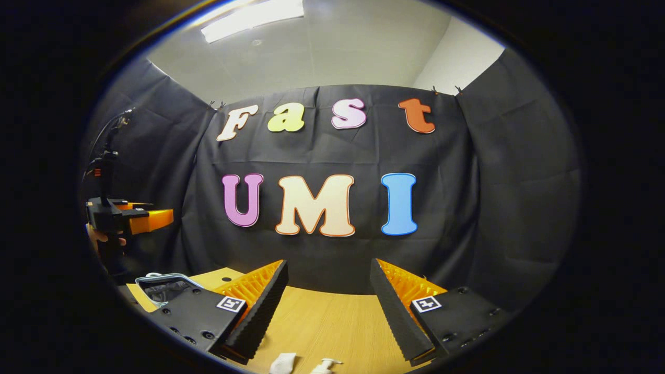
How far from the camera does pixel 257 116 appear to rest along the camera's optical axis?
1016mm

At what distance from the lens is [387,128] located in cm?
83.0

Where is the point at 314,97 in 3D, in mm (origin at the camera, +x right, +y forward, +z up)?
(-123, 987, 691)

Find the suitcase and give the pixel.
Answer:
(164, 289)

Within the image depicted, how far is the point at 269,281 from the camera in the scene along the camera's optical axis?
3.98 inches

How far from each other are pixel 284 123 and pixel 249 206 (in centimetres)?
59.8

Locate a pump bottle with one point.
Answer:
[324,366]

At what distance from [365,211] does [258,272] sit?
26.22 inches

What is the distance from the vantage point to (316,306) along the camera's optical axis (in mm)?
552

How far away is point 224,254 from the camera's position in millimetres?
793

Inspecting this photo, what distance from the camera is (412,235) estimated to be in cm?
67.4

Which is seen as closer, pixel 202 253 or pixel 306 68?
pixel 202 253

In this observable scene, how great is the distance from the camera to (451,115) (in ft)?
2.52

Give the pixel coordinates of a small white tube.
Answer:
[283, 363]

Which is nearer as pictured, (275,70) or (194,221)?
(194,221)

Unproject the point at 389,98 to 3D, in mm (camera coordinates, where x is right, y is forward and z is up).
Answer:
(364, 887, 641)

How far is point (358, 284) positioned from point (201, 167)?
51.02 inches

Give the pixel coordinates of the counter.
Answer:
[326,323]

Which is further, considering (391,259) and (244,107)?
(244,107)

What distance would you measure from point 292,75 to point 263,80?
575 mm

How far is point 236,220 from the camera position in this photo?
81.7cm
